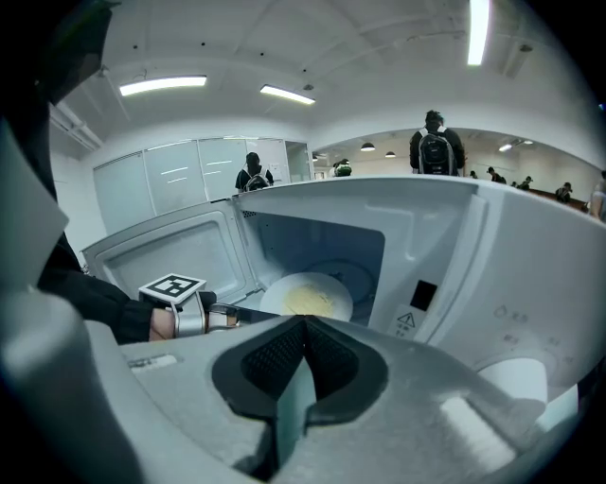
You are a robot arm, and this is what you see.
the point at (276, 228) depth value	0.4 meters.
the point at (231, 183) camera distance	2.8 meters.
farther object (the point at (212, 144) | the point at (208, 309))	The point at (212, 144).
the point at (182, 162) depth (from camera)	2.0 meters.
